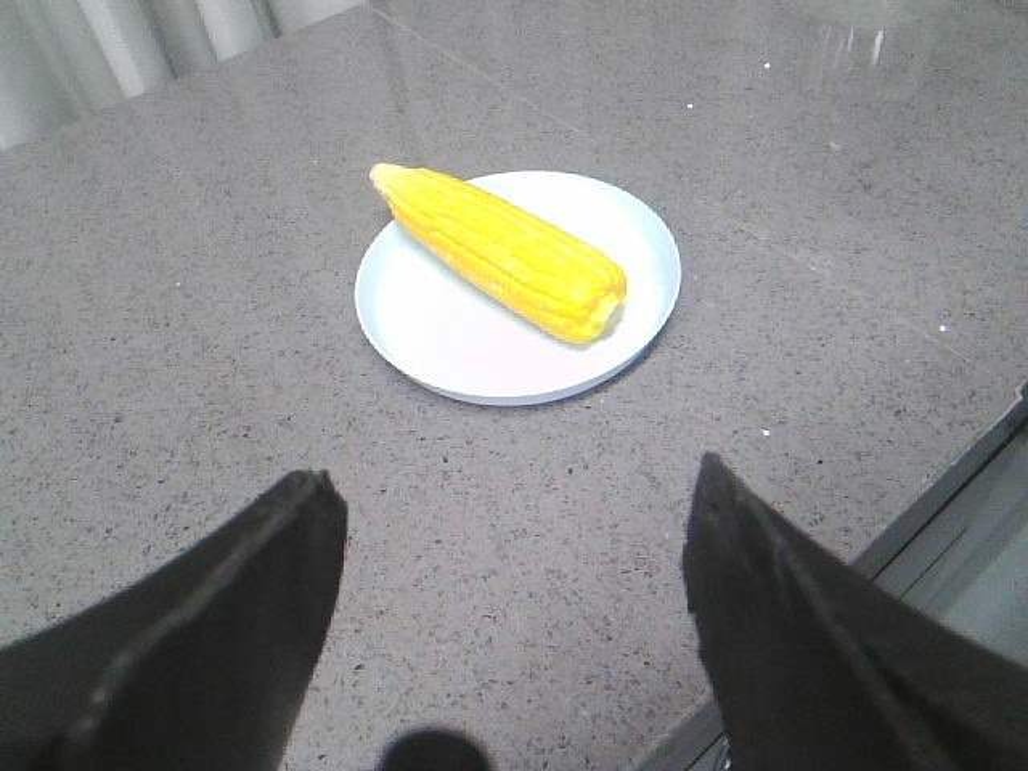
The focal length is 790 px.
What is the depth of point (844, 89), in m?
0.569
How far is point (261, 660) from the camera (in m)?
0.090
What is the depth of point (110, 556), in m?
0.369
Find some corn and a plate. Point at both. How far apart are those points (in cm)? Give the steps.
Corn: pixel (554, 280), depth: about 40.1 cm
Plate: pixel (444, 333), depth: about 43.9 cm
Offset in the image plane: about 6.5 cm
Depth offset = 43.9 - 40.1 = 3.8 cm
Total distance = sqrt(offset in the image plane^2 + depth offset^2) = sqrt(6.5^2 + 3.8^2) = 7.5 cm
